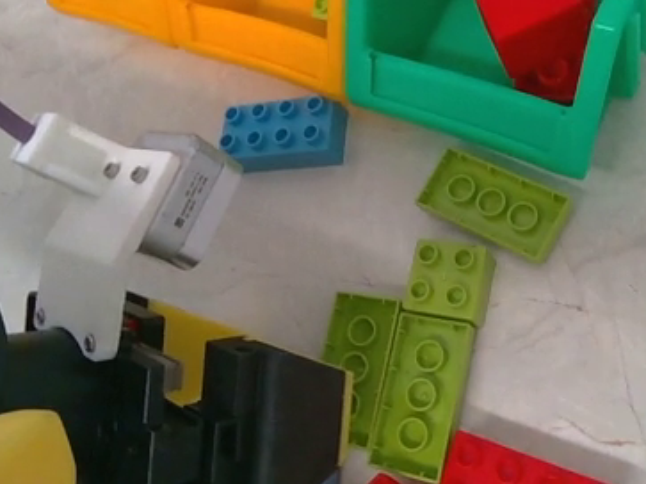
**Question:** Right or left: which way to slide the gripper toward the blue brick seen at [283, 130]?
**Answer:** left

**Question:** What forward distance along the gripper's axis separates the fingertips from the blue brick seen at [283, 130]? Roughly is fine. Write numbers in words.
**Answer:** two hundred sixty millimetres

